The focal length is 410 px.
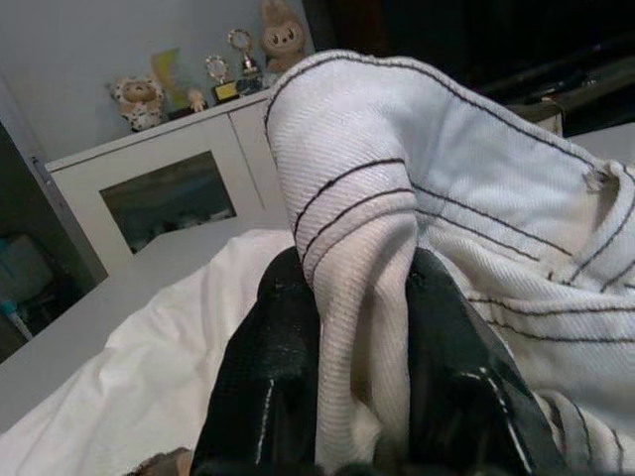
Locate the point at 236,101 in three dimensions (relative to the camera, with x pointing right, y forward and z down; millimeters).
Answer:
(-202, 921, -320)

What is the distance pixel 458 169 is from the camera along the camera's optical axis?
10.0 centimetres

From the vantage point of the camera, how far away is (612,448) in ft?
0.241

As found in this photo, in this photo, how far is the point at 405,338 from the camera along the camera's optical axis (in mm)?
63

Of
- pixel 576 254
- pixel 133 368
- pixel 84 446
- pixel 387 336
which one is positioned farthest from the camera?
pixel 133 368

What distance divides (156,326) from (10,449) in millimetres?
141

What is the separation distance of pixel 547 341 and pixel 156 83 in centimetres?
129.8

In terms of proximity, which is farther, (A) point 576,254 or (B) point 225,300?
(B) point 225,300

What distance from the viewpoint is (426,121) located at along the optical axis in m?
0.090

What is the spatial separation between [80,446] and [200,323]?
5.29 inches

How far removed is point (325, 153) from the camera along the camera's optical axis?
0.220 ft

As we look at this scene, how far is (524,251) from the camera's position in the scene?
10.0 cm

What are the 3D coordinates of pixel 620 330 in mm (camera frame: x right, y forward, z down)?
(56, 76, 17)

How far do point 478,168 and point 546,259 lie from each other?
2.8 centimetres

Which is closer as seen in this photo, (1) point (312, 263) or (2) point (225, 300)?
(1) point (312, 263)

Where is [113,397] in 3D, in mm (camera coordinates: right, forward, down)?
(-167, 316, 125)

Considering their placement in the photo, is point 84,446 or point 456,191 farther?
point 84,446

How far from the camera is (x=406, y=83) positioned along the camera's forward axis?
3.43 inches

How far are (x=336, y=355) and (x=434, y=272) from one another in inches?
0.88

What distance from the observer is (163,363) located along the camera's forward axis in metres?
0.336

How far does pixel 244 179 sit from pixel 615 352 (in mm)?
953

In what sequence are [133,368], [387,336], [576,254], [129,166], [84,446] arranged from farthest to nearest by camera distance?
1. [129,166]
2. [133,368]
3. [84,446]
4. [576,254]
5. [387,336]

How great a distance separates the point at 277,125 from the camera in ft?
0.250
